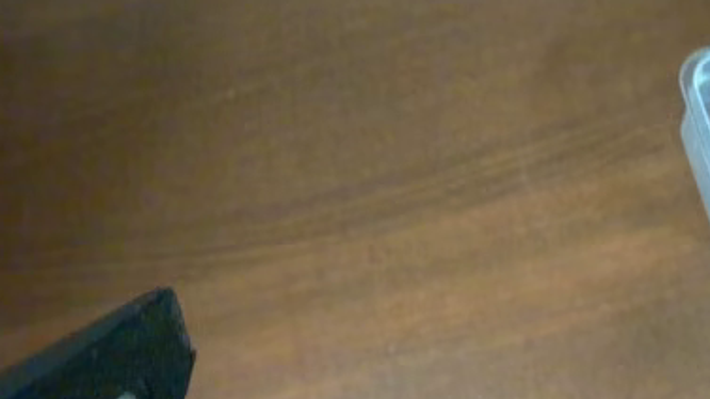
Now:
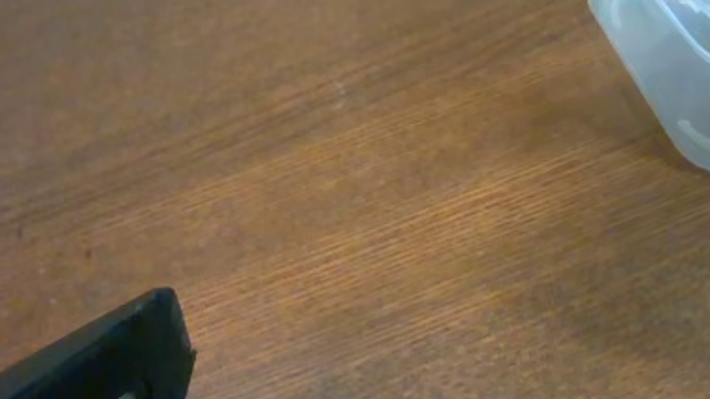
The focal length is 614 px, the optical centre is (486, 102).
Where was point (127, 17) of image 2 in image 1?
[374, 79]
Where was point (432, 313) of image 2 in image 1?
[579, 313]
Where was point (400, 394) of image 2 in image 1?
[563, 351]
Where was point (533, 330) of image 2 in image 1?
[630, 329]
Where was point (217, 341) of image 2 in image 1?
[469, 311]
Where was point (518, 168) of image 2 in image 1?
[628, 237]
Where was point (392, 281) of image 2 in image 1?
[559, 293]
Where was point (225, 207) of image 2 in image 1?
[463, 235]
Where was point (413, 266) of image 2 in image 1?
[569, 286]
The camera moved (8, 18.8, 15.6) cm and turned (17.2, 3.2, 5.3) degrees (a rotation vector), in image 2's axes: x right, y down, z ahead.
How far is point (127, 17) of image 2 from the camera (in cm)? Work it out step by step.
Same point in image 1: (374, 79)
Lens distortion: small
Without the rotation = (374, 79) rotated by (-17.2, -3.2, -5.3) degrees = (340, 281)
Shift in y = 281 - 17 = 264 px
Pixels from centre = 281 - 102 = 179 px
Depth = (focal length × move down - pixels from centre × move ahead) / shift = (614 × 18.8 - 179 × 15.6) / 264 = (11543.2 - 2792.4) / 264 = 8750.8 / 264 = 33.1 cm
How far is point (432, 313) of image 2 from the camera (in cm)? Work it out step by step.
Same point in image 1: (579, 313)
Lens distortion: small
Without the rotation = (579, 313) rotated by (-17.2, -3.2, -5.3) degrees = (588, 537)
Shift in y = 537 - 313 = 224 px
Pixels from centre = 537 - 102 = 435 px
Depth = (focal length × move down - pixels from centre × move ahead) / shift = (614 × 18.8 - 435 × 15.6) / 224 = (11543.2 - 6786) / 224 = 4757.2 / 224 = 21.2 cm
